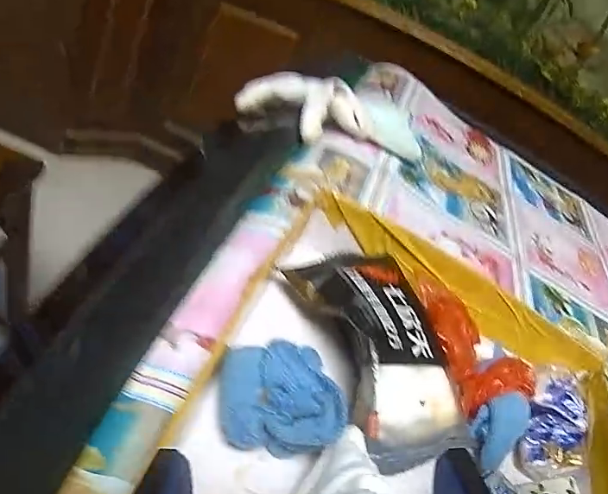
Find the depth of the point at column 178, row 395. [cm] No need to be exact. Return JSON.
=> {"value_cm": 22}
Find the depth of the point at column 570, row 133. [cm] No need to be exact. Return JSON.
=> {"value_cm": 124}
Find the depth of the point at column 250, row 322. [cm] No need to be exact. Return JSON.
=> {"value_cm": 26}
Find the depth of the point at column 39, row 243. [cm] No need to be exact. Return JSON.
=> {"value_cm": 116}
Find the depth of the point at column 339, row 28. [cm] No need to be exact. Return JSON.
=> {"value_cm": 126}
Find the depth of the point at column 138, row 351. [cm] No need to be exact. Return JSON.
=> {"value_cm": 23}
